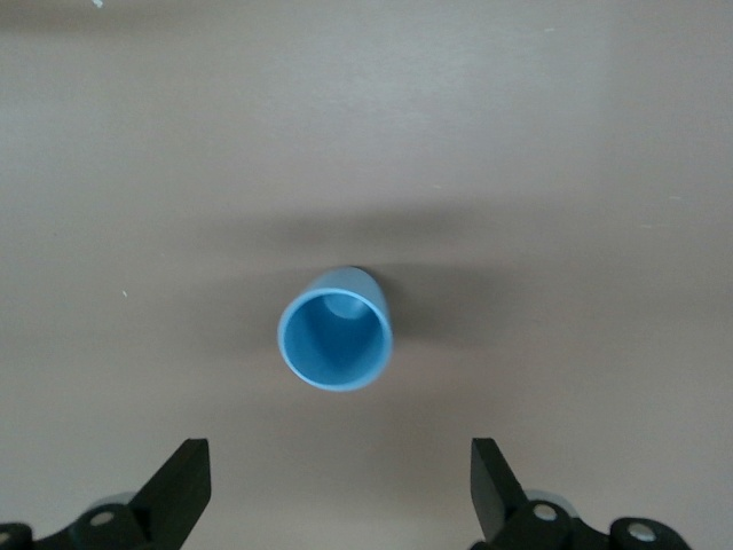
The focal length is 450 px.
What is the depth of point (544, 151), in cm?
36.9
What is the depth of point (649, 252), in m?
0.39
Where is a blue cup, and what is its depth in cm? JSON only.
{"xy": [335, 331], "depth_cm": 39.8}
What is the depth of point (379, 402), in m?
0.45
